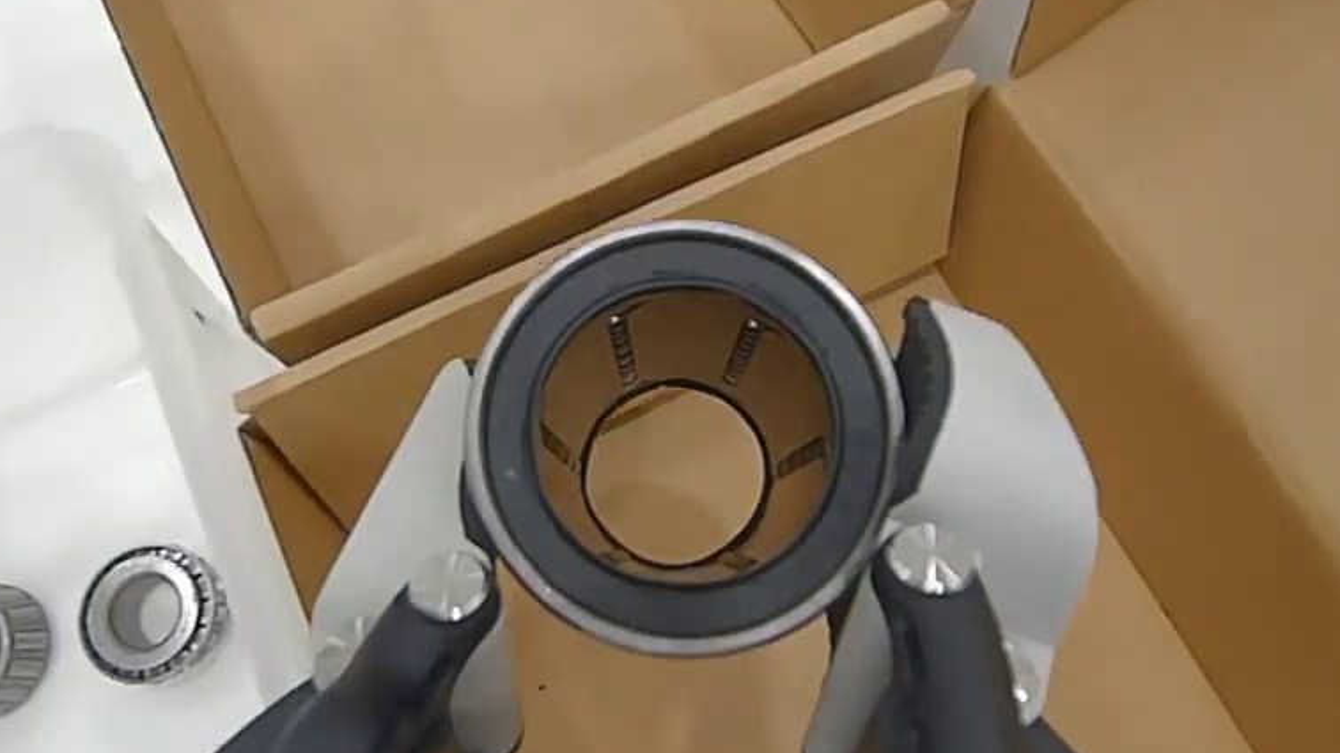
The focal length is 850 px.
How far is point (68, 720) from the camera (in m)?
0.237
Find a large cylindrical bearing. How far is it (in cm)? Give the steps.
Position in the image: (660, 309)
Endpoints: (653, 650), (710, 223)
Apparent size = sqrt((710 - 653)**2 + (650 - 223)**2) = 431 px
Actual size ~ 4.8 cm
Distance from the camera = focal length * actual size / apparent size = 850 * 4.8 / 431 = 9.5 cm
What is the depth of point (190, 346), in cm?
18.0
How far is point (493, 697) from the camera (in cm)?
9.0
